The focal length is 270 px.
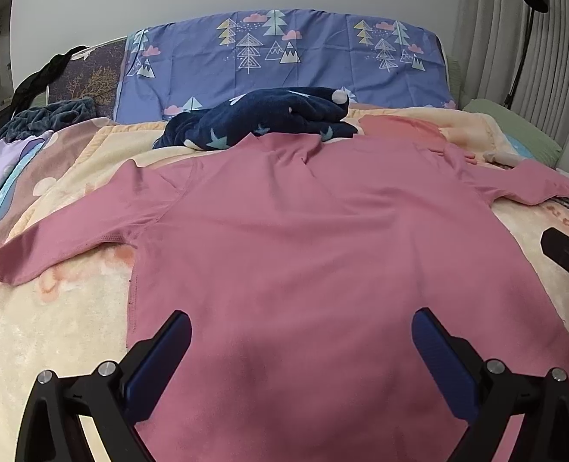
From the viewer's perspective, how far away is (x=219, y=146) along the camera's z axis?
42.1 cm

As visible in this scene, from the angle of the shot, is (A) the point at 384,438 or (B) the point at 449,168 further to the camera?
(B) the point at 449,168

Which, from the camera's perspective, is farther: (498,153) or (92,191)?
(498,153)

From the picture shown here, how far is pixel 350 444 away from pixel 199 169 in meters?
0.334

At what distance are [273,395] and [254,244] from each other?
127 mm

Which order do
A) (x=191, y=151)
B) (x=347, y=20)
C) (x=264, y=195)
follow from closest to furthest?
(x=264, y=195)
(x=191, y=151)
(x=347, y=20)

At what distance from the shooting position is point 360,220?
0.830 feet

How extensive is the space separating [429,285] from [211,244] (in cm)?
18.8

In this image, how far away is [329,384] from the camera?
136mm

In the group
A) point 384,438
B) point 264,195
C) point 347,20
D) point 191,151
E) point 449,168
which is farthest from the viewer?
point 347,20

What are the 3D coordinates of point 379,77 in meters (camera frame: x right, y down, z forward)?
(0.400, -0.672, 0.959)

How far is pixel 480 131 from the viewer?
1.942 feet

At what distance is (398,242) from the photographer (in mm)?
230

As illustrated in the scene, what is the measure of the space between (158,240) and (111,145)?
0.452 m

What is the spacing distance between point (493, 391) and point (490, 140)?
0.855m

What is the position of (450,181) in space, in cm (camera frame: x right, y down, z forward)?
(22.0, -6.8, 29.8)

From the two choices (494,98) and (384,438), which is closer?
(384,438)

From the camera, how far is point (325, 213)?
259mm

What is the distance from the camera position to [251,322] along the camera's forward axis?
17.0 cm

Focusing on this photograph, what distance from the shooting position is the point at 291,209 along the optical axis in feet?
0.853

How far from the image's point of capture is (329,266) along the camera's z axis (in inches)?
8.23

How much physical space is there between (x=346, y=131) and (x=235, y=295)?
0.380m

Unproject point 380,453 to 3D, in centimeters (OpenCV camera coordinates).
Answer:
(5.0, 12.3, 10.0)
